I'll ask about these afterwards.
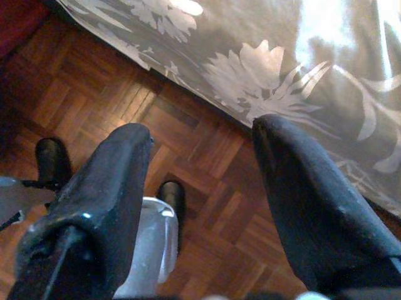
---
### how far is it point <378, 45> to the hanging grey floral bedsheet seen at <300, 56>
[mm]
63 millimetres

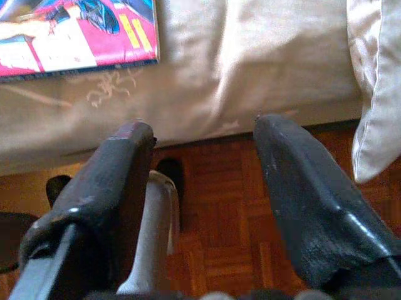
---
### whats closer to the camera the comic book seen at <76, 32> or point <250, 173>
the comic book seen at <76, 32>

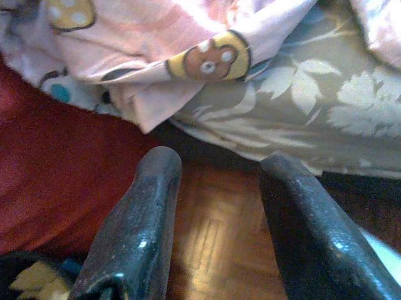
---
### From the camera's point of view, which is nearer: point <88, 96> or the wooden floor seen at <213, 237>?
point <88, 96>

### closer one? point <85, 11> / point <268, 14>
point <268, 14>

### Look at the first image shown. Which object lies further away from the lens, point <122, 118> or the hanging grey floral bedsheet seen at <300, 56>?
point <122, 118>

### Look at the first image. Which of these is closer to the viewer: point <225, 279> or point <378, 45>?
point <378, 45>

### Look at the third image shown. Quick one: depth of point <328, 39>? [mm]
250 millimetres

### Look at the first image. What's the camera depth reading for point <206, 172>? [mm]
656 millimetres

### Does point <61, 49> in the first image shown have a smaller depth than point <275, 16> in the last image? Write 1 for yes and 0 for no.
0

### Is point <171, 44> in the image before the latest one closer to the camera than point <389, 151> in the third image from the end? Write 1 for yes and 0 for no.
1

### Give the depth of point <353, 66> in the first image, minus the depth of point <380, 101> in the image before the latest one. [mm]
44 millimetres

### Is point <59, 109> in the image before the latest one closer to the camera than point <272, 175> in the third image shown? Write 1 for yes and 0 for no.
0

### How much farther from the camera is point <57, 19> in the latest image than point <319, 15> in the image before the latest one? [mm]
53 millimetres

